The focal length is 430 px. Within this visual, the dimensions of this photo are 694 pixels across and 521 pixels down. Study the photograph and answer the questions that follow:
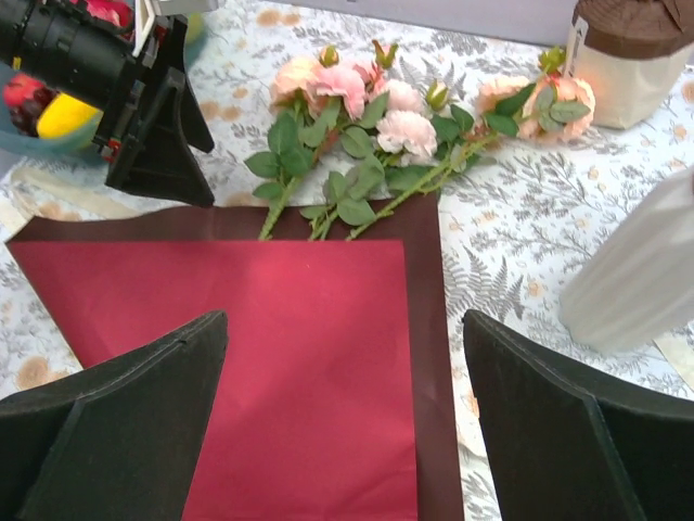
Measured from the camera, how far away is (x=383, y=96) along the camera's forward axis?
0.500 m

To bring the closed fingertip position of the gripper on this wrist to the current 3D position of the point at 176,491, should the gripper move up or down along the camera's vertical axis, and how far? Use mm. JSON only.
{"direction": "down", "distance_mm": 38}

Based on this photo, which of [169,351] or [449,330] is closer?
[169,351]

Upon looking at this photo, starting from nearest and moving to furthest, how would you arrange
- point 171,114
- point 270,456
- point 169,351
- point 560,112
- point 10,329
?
1. point 169,351
2. point 171,114
3. point 270,456
4. point 560,112
5. point 10,329

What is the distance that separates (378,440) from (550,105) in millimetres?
399

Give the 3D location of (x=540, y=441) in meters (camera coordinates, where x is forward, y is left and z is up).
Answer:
(0.089, -0.041, -0.037)

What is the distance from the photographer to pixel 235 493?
1.278ft

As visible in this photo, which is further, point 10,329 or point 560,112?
point 10,329

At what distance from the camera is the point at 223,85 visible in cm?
63.3

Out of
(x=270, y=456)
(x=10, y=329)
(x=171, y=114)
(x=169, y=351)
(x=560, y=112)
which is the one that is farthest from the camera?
(x=10, y=329)

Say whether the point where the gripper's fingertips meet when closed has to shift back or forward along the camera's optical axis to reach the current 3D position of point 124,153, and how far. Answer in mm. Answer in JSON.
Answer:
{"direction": "forward", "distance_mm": 150}

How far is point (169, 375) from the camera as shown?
10.2cm

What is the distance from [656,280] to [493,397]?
225mm

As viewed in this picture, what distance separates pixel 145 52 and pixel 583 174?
456 millimetres

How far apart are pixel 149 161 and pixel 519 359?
12.09 inches

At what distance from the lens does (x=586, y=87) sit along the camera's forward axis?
46.2 cm

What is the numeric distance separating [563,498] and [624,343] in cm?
34.5

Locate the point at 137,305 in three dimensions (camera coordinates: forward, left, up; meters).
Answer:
(0.463, 0.230, -0.044)

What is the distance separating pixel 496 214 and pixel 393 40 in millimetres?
322

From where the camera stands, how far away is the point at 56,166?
2.010 feet

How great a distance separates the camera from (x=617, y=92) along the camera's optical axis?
1.493ft

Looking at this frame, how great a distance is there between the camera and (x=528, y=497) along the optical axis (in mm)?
95

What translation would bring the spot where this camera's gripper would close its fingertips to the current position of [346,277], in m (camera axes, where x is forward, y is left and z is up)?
(0.320, 0.000, 0.006)

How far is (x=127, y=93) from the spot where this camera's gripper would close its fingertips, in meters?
0.260

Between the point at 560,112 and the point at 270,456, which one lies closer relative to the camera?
the point at 270,456

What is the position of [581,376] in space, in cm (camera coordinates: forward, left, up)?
(8.8, -4.9, -2.3)

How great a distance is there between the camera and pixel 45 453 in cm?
6.1
